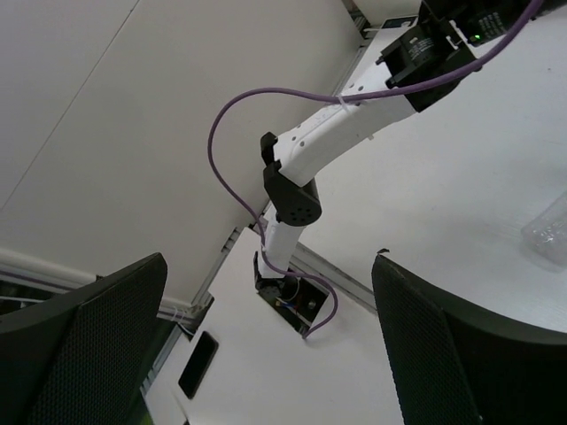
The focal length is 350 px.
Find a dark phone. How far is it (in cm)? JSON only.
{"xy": [205, 349], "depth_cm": 94.8}
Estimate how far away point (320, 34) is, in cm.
104.1
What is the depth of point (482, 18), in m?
0.337
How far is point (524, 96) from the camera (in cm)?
65.4
